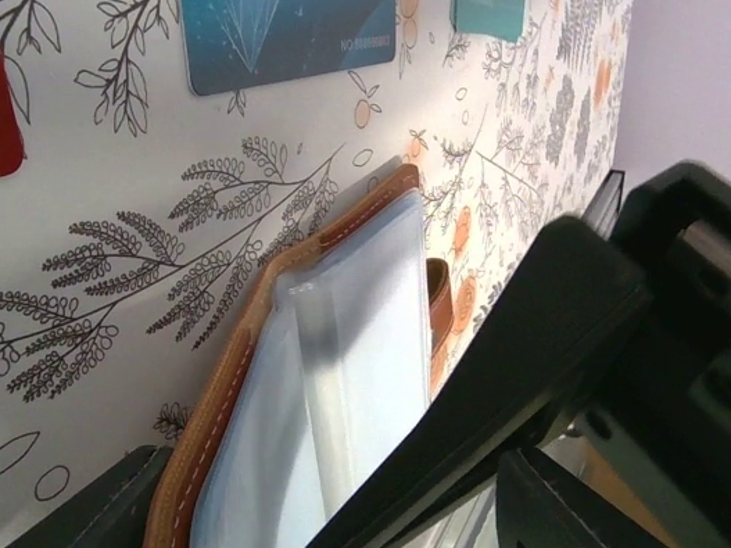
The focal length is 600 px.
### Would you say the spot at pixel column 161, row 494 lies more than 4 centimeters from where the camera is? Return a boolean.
true

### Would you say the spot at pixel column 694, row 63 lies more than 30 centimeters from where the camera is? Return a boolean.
true

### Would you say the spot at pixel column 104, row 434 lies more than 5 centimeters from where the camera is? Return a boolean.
true

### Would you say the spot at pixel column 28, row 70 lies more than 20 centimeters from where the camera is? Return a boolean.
false

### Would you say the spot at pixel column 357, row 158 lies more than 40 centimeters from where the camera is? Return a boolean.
false

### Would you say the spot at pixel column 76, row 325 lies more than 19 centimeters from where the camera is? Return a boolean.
false

